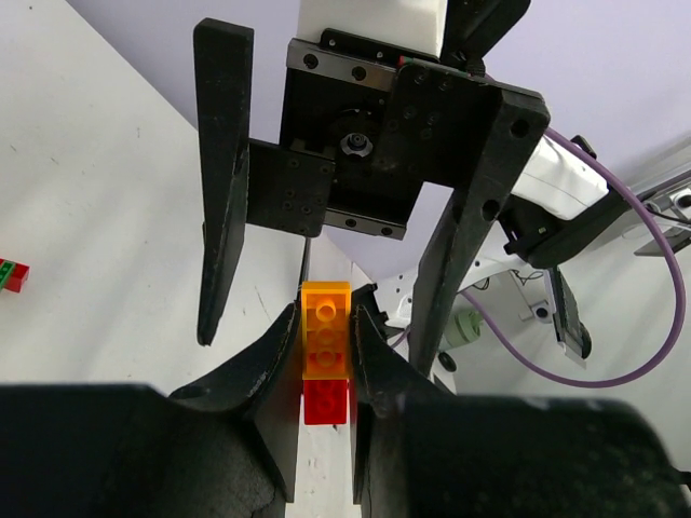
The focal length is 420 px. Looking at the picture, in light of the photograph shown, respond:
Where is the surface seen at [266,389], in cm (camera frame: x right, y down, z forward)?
(-1.4, 2.3, 7.7)

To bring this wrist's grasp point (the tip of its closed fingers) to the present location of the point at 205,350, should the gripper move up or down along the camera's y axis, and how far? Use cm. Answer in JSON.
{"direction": "down", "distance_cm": 8.6}

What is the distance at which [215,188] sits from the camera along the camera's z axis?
0.545ft

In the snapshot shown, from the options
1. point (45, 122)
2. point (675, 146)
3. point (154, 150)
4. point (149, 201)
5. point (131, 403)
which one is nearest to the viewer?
point (131, 403)

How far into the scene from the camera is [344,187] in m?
0.22

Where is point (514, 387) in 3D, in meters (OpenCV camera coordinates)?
(0.544, 0.403, 1.341)

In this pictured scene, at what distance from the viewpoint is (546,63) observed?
63.0 centimetres

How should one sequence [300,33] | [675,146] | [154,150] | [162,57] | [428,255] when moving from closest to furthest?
[300,33], [428,255], [154,150], [162,57], [675,146]

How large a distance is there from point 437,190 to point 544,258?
382 mm

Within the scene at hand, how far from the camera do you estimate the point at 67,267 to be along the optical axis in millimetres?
401

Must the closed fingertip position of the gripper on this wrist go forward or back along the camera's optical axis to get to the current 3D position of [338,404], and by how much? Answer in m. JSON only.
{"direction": "back", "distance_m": 0.116}

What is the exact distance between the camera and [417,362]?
177 mm

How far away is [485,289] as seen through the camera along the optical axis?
1095mm

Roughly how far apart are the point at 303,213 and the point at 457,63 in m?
0.12

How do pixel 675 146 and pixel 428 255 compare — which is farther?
pixel 675 146

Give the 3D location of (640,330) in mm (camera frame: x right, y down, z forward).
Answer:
(789, 184, 1111)

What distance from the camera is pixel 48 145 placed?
1.472 feet

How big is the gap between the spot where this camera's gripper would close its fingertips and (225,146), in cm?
7.6

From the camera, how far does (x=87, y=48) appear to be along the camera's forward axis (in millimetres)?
578

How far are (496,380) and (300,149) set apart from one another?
1.32 meters

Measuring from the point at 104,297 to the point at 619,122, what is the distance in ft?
2.59

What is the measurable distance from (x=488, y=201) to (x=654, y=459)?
0.15m

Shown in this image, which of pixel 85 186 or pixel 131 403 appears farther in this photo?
pixel 85 186

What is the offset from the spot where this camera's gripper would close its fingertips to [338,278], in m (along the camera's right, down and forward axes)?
(-0.005, 0.017, 0.706)

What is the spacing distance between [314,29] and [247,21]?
1.815ft

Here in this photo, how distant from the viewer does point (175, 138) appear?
64.4cm

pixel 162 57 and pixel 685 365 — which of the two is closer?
pixel 162 57
